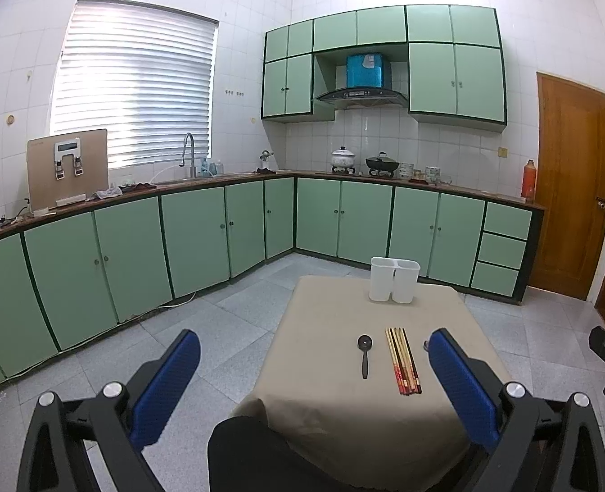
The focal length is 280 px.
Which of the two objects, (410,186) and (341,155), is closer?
(410,186)

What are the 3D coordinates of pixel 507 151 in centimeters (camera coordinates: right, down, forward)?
(180.1, -86.0, 184.6)

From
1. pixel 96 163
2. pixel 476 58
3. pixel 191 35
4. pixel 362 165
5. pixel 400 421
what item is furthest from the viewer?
pixel 362 165

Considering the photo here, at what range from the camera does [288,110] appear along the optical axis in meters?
2.517

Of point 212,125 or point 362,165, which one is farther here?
point 362,165

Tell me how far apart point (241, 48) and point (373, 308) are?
2754 millimetres

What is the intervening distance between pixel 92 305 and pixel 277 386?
1303 millimetres

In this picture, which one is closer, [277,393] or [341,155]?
[277,393]

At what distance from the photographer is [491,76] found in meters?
1.417

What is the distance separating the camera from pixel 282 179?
7.886 feet

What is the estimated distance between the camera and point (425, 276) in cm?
207.5

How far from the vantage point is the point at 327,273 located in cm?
230.3

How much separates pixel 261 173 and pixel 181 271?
3.655ft

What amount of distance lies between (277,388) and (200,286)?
1.504 m

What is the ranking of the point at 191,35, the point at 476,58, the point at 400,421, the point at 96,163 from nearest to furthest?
1. the point at 400,421
2. the point at 96,163
3. the point at 476,58
4. the point at 191,35

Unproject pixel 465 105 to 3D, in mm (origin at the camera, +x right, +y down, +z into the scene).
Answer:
(1205, -1073, 1623)

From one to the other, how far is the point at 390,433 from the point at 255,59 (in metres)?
3.159

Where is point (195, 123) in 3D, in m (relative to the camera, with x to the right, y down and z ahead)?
(-0.937, -1.062, 2.110)

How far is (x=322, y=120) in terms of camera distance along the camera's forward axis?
2.817m

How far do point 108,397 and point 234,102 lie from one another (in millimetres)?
2802

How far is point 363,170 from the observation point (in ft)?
8.945

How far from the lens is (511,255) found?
162.4cm

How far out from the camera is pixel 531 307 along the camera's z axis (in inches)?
63.33
